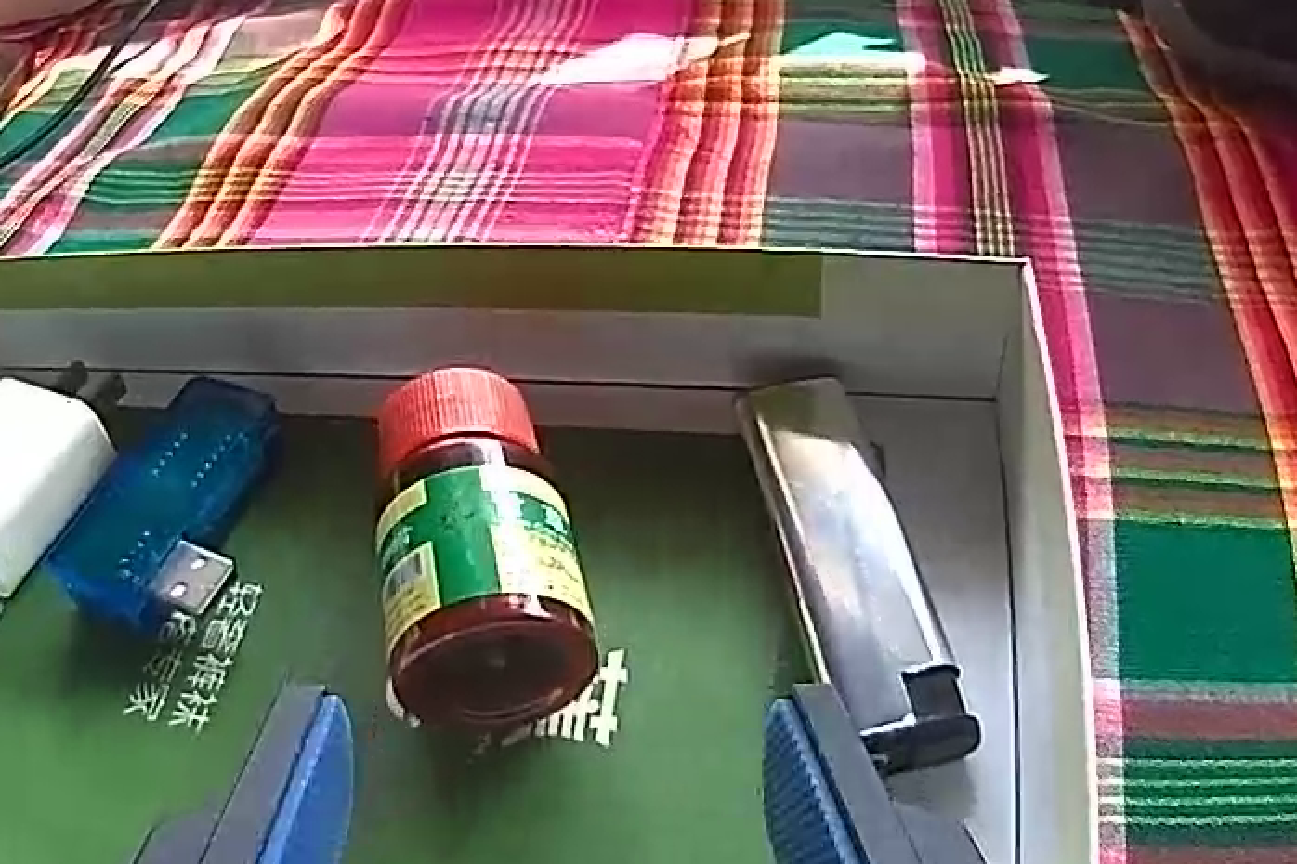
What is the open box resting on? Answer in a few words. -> A colourful plaid cloth
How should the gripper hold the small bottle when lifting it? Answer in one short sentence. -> Grip it gently around the sides of its body, not by the cap.
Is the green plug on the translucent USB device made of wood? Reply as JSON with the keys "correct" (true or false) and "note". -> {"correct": false, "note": "The USB plug is silver-coloured metal, not green or wooden."}
Actual length of the bottle at (485, 560), please. [cm] -> 6.2
